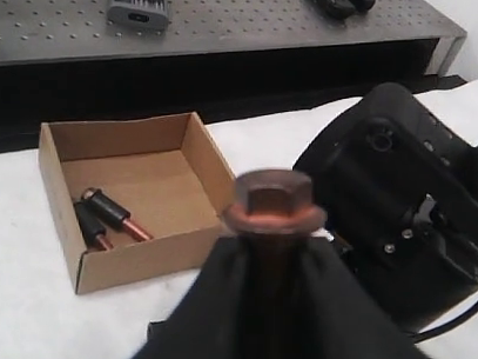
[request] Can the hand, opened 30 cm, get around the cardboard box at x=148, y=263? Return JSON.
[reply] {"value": true}
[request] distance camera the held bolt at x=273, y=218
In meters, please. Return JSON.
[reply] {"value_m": 0.107}
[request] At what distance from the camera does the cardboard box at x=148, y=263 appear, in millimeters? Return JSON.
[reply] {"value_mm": 460}
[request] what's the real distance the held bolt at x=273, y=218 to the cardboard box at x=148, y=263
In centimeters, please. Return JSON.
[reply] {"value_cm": 37.8}
